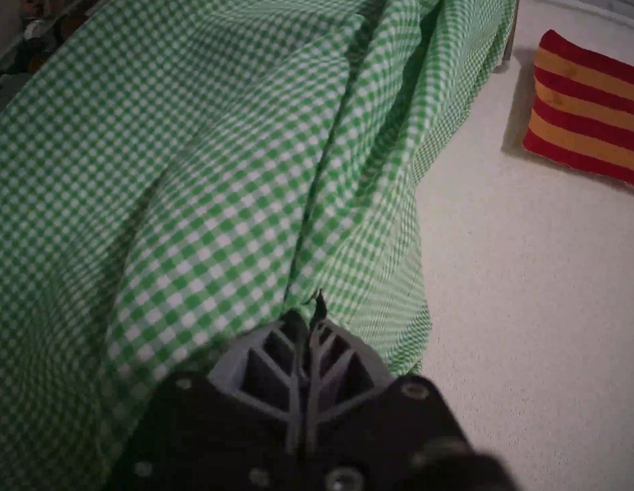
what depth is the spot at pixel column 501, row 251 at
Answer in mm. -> 458
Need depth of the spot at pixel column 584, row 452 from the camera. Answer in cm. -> 33.4
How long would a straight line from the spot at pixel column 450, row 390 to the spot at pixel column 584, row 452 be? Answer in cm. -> 18.7
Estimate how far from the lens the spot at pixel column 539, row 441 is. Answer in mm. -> 354
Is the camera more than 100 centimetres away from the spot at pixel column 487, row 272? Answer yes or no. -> No.
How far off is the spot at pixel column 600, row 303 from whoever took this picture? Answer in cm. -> 40.2
